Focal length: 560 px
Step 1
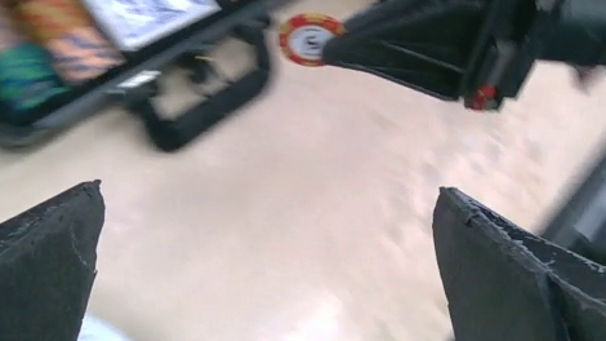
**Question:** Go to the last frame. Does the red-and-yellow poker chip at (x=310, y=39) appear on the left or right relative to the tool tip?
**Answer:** Going by the photo, right.

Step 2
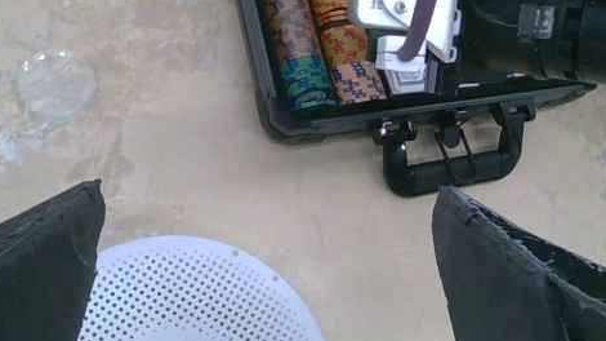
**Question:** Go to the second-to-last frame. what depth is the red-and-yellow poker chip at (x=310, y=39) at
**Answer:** It's about 31.3 centimeters away.

